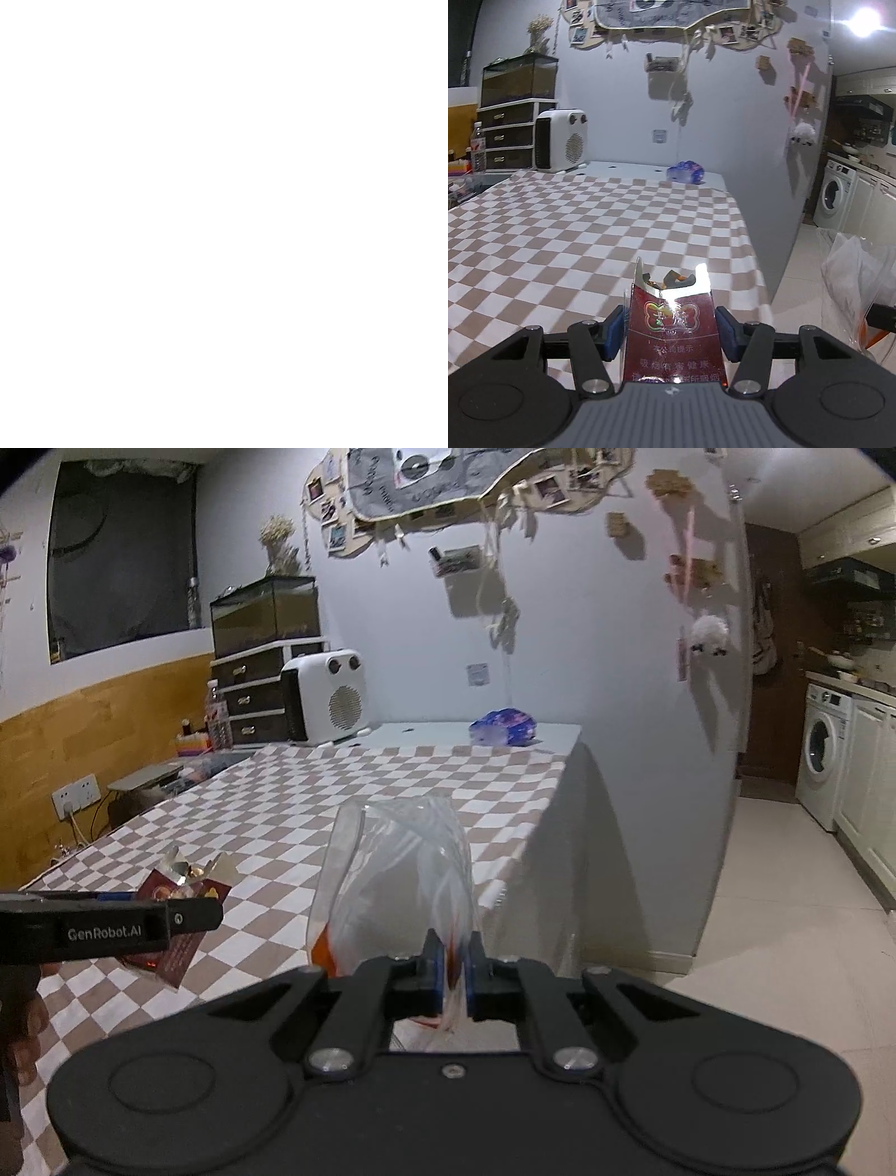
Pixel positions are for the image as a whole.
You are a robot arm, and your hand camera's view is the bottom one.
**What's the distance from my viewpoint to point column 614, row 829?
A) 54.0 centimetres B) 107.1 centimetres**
B) 107.1 centimetres

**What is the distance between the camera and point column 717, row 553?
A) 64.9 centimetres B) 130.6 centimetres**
A) 64.9 centimetres

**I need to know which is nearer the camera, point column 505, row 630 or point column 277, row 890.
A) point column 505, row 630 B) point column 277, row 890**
B) point column 277, row 890

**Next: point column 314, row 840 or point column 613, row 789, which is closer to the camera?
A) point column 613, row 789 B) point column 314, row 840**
B) point column 314, row 840

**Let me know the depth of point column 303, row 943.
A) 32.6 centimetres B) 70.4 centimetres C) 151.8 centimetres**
A) 32.6 centimetres

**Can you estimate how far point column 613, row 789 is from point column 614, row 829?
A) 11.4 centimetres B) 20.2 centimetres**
A) 11.4 centimetres

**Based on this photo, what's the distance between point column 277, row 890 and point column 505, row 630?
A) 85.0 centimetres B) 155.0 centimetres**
A) 85.0 centimetres

